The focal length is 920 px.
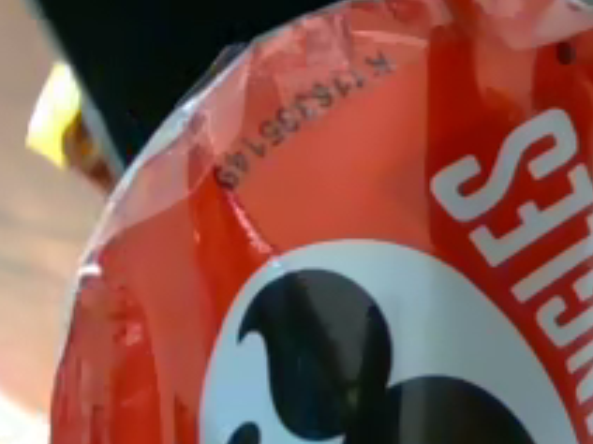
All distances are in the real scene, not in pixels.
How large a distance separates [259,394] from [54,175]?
389 mm

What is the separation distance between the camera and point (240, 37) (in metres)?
0.174

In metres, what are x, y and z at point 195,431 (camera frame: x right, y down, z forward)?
(-0.007, 0.015, 0.070)

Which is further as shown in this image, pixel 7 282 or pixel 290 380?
pixel 7 282

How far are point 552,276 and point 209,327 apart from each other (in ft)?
0.083

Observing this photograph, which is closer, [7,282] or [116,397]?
[116,397]

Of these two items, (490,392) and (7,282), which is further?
(7,282)

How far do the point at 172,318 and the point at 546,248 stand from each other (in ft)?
0.092

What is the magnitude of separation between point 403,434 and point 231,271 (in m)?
0.017

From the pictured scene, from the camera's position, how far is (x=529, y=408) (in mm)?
64

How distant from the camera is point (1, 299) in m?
0.652

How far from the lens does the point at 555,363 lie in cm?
6.3

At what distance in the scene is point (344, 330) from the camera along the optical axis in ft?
0.222

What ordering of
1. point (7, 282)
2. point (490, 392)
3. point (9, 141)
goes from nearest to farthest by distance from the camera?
point (490, 392) < point (9, 141) < point (7, 282)

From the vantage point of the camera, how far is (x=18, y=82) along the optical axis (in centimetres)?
40.3

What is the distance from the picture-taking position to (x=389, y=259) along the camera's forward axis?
0.067 metres

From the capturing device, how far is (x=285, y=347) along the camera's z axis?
0.069m

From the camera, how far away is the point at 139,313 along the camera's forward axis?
0.241ft

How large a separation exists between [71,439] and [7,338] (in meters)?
0.669

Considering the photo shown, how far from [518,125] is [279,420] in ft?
0.090

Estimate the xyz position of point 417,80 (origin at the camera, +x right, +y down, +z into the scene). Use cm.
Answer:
(0.9, -1.1, 6.8)

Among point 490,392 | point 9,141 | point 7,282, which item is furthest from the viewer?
point 7,282

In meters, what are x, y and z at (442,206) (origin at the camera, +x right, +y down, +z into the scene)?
(0.011, -0.001, 0.066)
